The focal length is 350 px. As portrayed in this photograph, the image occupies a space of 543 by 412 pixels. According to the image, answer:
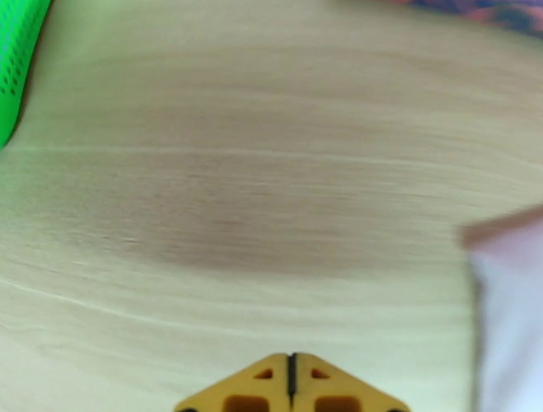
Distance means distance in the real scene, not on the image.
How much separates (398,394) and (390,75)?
0.168 m

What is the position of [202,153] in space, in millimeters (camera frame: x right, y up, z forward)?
(-35, 26, 172)

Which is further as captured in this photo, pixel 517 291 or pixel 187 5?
pixel 187 5

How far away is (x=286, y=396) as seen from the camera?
0.068m

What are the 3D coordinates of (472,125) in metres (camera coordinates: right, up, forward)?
(0.107, 0.043, 0.158)

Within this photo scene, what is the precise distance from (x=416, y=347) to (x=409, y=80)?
13.9cm

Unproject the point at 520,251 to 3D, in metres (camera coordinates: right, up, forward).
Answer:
(0.135, -0.026, 0.150)

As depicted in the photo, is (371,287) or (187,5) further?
(187,5)

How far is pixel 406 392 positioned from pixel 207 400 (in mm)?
131

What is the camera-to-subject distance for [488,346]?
147mm

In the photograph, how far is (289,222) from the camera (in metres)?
0.165

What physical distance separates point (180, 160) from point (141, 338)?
0.322 ft

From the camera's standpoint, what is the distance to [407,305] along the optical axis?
155 millimetres

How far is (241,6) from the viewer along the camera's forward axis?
17.7cm

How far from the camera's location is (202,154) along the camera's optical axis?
0.172 meters

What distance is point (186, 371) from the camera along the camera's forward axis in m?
0.164

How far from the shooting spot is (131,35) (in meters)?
0.184

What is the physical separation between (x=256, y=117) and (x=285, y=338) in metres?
0.110

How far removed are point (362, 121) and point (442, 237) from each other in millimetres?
70

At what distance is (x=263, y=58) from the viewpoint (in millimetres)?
173
